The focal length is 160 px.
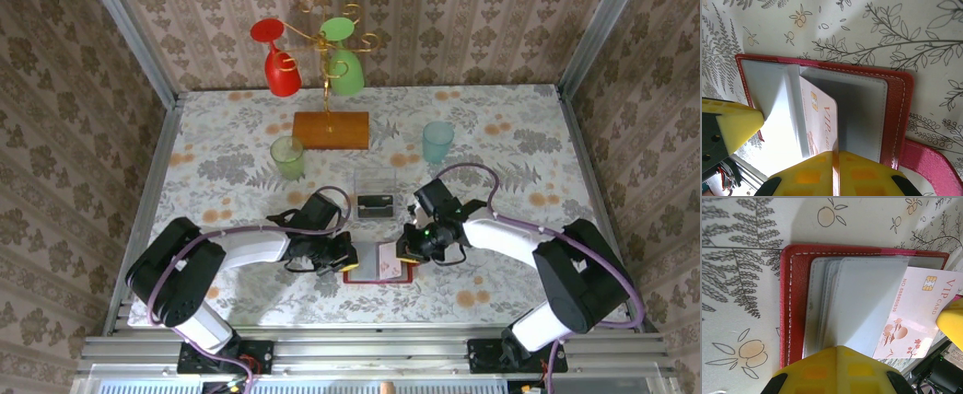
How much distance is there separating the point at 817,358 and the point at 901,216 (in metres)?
0.094

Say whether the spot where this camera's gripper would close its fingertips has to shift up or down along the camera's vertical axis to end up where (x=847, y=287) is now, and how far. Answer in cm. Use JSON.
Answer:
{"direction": "up", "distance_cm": 3.9}

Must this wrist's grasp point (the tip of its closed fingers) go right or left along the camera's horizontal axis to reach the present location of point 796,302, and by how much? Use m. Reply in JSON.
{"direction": "left", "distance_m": 0.018}

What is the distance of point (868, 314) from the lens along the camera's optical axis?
0.099 meters

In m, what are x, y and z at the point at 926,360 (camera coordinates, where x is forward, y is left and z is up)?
(0.347, -0.205, -0.142)

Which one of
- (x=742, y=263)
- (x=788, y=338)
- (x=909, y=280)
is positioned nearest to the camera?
(x=742, y=263)

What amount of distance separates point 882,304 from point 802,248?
6.4 cm

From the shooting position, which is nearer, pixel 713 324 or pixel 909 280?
pixel 713 324

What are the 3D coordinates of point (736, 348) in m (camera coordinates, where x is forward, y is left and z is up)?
(0.067, 0.042, -0.022)

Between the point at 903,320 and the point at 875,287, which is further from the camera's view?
the point at 903,320

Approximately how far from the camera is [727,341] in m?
0.064

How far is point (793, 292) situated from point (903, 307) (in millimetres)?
88

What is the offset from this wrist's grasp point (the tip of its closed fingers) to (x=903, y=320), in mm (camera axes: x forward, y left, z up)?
(32, -54, 15)

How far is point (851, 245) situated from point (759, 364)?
7.6 cm

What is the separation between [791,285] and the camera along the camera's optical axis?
0.066m

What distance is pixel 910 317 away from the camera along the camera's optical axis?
0.126 meters

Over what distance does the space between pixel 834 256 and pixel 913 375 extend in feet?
1.120

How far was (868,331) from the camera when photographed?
0.351ft

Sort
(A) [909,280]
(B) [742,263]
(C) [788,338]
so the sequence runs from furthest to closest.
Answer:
(A) [909,280]
(C) [788,338]
(B) [742,263]

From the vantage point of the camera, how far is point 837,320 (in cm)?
8.4

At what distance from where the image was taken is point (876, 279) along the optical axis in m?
0.088

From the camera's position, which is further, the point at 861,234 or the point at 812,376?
the point at 861,234

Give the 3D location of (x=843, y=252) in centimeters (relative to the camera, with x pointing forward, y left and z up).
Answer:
(7.6, -0.5, 2.1)

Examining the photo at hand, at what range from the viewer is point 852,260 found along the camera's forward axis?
72 mm

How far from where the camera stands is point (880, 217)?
85 mm

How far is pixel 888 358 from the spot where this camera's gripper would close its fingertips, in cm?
7.0

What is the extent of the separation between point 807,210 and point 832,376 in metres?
0.065
